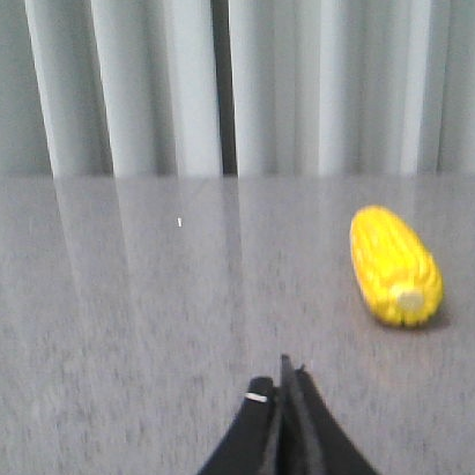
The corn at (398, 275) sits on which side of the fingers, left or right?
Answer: Right, no doubt.
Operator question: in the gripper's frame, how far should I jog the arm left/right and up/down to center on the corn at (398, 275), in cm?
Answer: Move 7 cm to the right and 6 cm down.
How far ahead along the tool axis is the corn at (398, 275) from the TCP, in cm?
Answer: Roughly 23 cm ahead of the tips.
